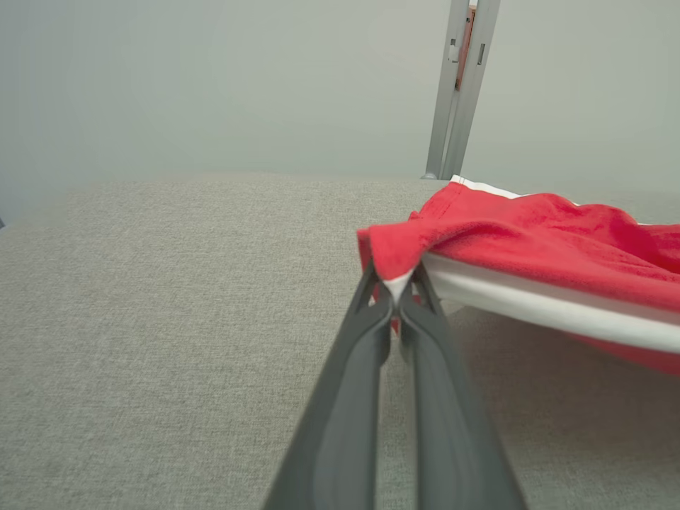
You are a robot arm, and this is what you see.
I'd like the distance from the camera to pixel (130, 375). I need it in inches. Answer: ~8.6 in
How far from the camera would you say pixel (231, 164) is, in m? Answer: ~0.750 m
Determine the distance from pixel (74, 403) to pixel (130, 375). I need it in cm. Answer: ~2.9 cm
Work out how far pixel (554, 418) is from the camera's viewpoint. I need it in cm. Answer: ~18.6 cm
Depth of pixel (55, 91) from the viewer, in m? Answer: ~0.672 m
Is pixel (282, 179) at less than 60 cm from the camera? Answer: Yes
